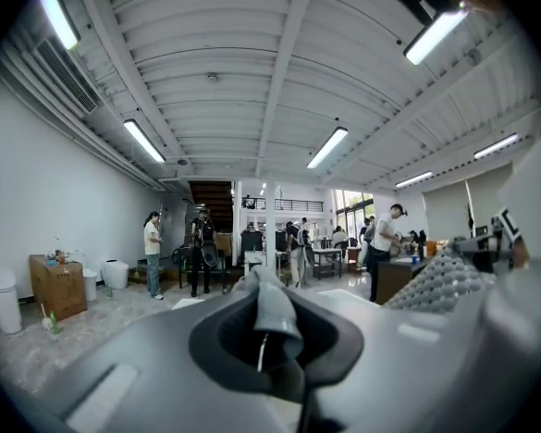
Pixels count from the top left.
The actual distance between the point at 185,168 and the point at 323,275 is close to 4.3 m.
The point at 145,159 and the point at 211,100 sit about 2.2 m from each other.
From the look of it, the point at 211,100 is 1.4 m from the camera.
